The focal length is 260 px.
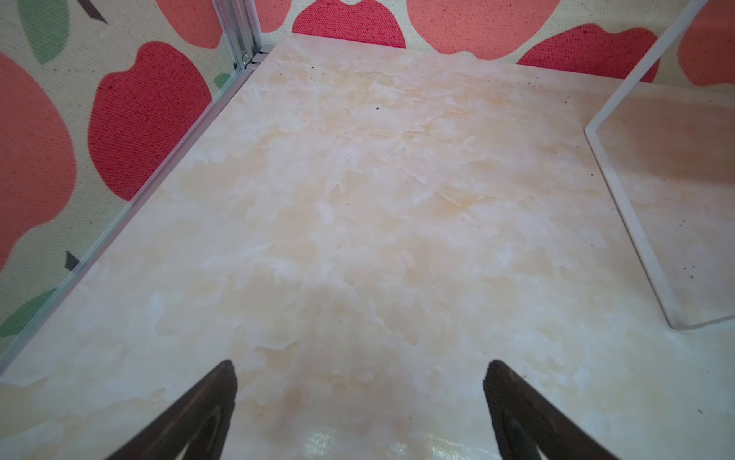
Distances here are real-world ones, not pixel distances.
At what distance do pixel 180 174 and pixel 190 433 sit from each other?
235 mm

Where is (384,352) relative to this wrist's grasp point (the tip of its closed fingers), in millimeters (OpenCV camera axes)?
(15, 27, 74)

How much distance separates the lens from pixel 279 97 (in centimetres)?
31.1

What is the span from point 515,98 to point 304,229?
0.300 m

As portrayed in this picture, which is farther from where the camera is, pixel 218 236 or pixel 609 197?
pixel 609 197

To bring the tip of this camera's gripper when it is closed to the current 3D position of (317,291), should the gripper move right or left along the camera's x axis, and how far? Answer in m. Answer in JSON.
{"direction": "left", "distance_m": 0.031}

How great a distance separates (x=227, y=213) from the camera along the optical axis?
0.222m

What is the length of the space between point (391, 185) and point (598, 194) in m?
0.195

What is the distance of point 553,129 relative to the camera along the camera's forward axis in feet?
0.947

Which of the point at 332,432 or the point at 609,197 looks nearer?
the point at 332,432

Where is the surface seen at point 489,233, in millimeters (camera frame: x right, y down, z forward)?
(108, 7, 217)

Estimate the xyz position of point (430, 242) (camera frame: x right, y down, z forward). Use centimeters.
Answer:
(5.6, 1.4, 21.1)

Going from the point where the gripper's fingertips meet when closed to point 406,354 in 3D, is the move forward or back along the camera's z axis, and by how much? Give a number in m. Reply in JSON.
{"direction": "forward", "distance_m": 0.073}

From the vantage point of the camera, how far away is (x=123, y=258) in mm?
198

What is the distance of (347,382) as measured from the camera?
15.9cm

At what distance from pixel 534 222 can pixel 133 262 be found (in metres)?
0.327

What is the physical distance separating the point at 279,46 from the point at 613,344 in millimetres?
475

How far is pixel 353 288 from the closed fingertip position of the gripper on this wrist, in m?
0.096

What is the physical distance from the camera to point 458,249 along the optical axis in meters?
0.208

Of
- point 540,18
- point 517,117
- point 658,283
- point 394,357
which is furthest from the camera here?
point 540,18

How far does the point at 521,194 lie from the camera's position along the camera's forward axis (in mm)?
239

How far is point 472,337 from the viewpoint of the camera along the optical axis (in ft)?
0.569

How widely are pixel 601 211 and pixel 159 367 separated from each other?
360 mm

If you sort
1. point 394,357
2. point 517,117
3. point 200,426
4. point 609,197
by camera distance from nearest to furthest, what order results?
point 200,426 → point 394,357 → point 609,197 → point 517,117

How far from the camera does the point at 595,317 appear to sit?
181 millimetres

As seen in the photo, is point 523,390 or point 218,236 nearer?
point 523,390

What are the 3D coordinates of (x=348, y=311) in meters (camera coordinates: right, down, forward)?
(-0.010, 0.057, 0.181)
